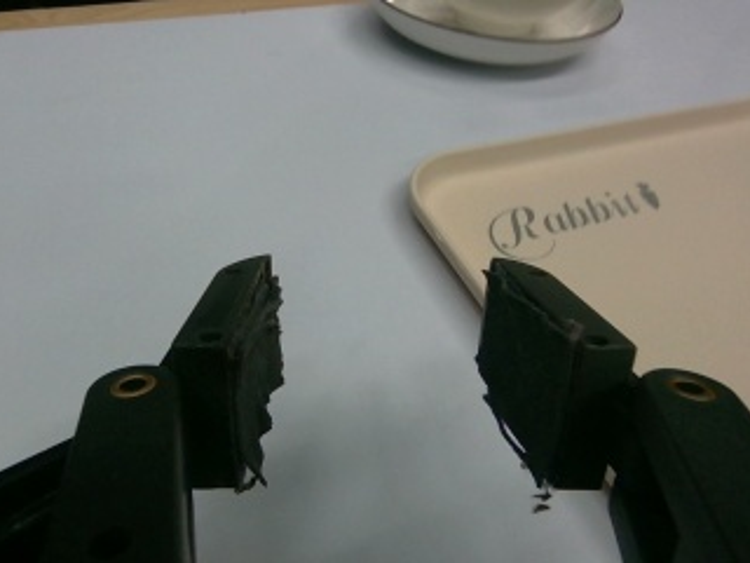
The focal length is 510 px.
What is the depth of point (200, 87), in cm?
31.0
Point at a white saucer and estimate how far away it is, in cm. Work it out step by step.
Location: (495, 48)
Endpoints: (401, 32), (603, 32)
Span in the image = 603 - 401 = 202 px
Real span ~ 12.7 cm
Distance from the camera = focal length * real span / span in the image = 510 * 12.7 / 202 = 32.1 cm
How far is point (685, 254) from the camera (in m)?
0.228
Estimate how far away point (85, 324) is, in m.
0.187
